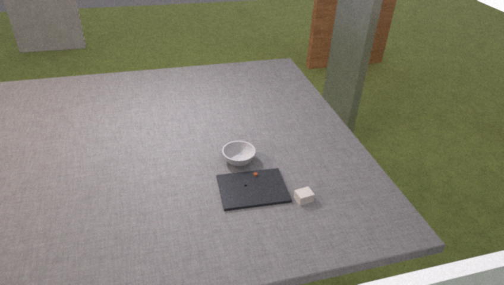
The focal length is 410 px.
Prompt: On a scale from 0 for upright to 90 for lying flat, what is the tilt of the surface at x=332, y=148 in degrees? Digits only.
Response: 90

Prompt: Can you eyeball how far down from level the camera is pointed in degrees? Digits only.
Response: 36

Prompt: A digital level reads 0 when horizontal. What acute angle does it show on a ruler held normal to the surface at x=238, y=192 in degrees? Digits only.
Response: 90

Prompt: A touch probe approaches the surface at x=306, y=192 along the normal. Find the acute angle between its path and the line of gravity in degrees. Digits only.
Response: 0

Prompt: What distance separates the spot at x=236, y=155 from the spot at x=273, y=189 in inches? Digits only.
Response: 7

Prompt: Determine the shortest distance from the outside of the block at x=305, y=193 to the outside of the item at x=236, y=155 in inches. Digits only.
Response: 6

